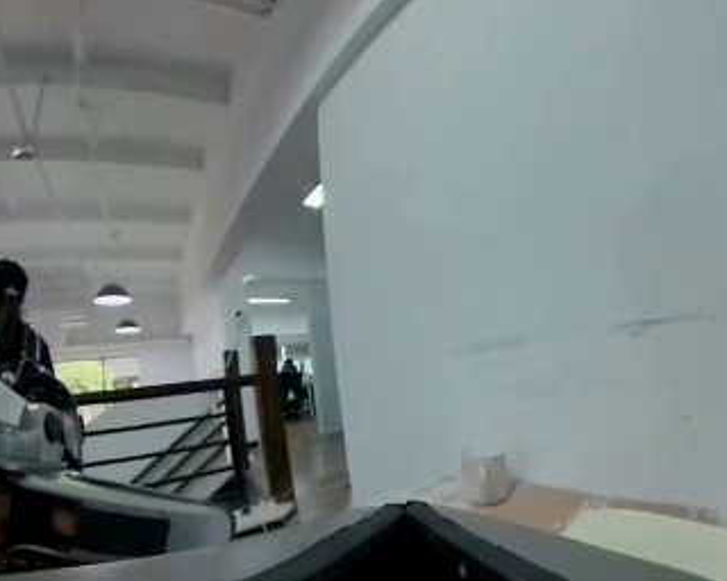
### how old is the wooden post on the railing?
Can't tell from a photo

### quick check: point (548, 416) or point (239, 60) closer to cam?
The nearer one is point (548, 416).

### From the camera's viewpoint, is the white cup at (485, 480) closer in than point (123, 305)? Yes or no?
yes

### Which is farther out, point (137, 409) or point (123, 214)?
My answer is point (123, 214).

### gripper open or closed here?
Looks closed, tips together

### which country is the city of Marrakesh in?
Morocco

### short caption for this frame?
Wrist view of a bright indoor workspace

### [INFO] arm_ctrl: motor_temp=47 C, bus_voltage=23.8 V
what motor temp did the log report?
The log reported a motor temp of 47 C.

